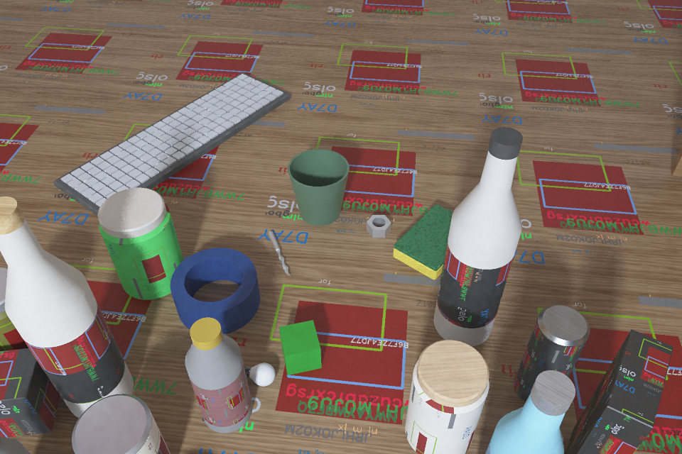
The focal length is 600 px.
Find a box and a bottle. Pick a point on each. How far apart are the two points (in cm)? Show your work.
Box: pixel (624, 399), depth ≈ 49.0 cm
Bottle: pixel (218, 377), depth ≈ 59.8 cm
Difference across the image ≈ 35.6 cm
Depth difference = 59.8 − 49.0 = 10.8 cm
Total distance = √(difference across the image² + depth difference²) = √(35.6² + 10.8²) = 37.2 cm
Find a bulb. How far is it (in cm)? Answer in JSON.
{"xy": [261, 374], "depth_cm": 70.1}
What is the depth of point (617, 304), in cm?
80.4
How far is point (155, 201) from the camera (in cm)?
75.3
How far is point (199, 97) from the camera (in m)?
1.142
